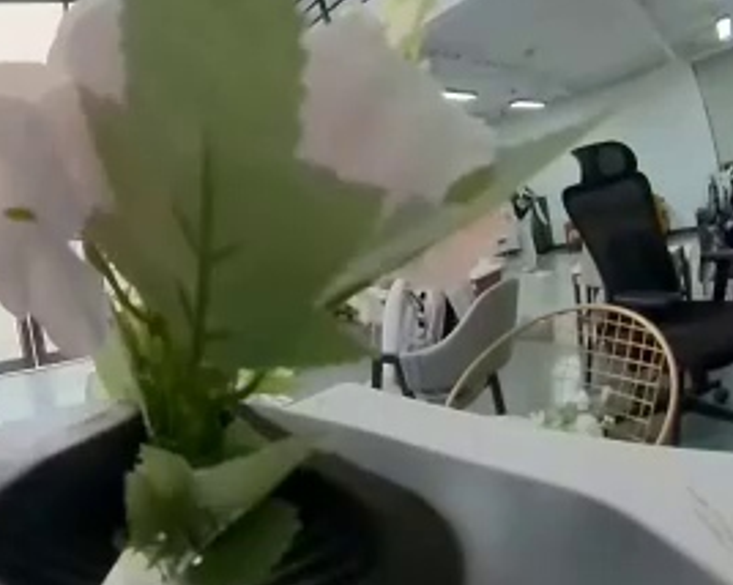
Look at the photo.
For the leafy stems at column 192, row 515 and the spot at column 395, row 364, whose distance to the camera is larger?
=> the spot at column 395, row 364
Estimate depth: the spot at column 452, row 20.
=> 3.03 m
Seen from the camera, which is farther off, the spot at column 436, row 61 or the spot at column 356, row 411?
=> the spot at column 436, row 61
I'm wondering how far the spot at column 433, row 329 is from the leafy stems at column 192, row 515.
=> 1.31 m
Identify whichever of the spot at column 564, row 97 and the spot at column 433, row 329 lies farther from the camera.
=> the spot at column 564, row 97
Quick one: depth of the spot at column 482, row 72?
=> 4.74 m
